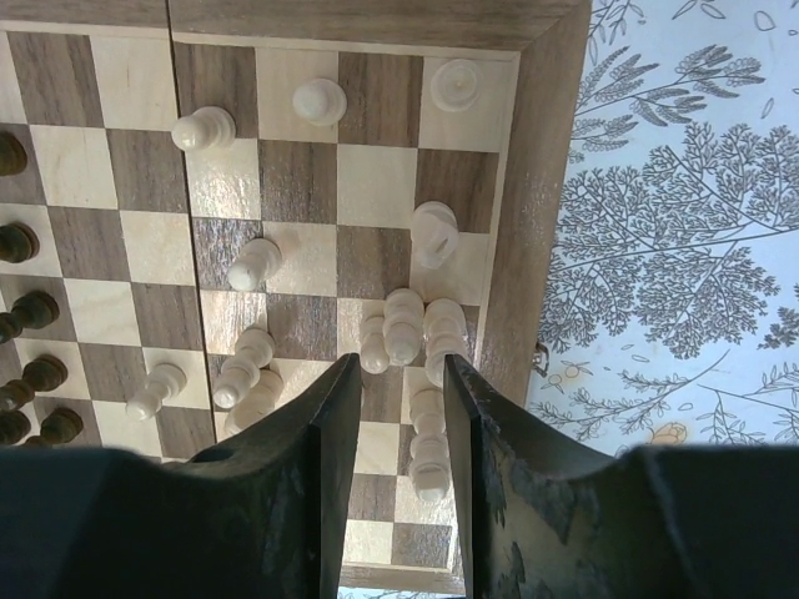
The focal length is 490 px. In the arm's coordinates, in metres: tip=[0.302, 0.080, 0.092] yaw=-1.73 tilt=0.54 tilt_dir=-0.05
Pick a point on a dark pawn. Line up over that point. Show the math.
Dark pawn: pixel (34, 311)
Where the gripper would land: (403, 339)
Gap right in the image: about -0.156 m
Gap up in the image: about -0.001 m
Image right, in the arm's axes = (cos(yaw), sin(yaw)) = (cos(-1.73), sin(-1.73)) = (-0.159, -0.987)
Image up, in the arm's axes = (-sin(yaw), cos(yaw)) = (0.987, -0.159)
Move = gap right * image right + gap up * image up = -0.156 * (-0.159, -0.987) + (-0.001) * (0.987, -0.159) = (0.024, 0.154) m
Goal = tip + move = (0.302, 0.080) + (0.024, 0.154) = (0.326, 0.234) m
Length of the move = sqrt(0.024^2 + 0.154^2) = 0.156 m
Lined up to begin with (within 0.02 m)? 0.156 >= 0.02, so no
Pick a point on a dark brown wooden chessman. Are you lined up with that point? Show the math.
Dark brown wooden chessman: pixel (63, 424)
Where the gripper would land: (403, 339)
Gap right in the image: about -0.162 m
Gap up in the image: about -0.058 m
Image right, in the arm's axes = (cos(yaw), sin(yaw)) = (cos(-1.73), sin(-1.73)) = (-0.159, -0.987)
Image up, in the arm's axes = (-sin(yaw), cos(yaw)) = (0.987, -0.159)
Move = gap right * image right + gap up * image up = -0.162 * (-0.159, -0.987) + (-0.058) * (0.987, -0.159) = (-0.031, 0.169) m
Goal = tip + move = (0.302, 0.080) + (-0.031, 0.169) = (0.271, 0.249) m
Length of the move = sqrt((-0.031)^2 + 0.169^2) = 0.172 m
Lined up (within 0.02 m)? 0.172 >= 0.02, so no
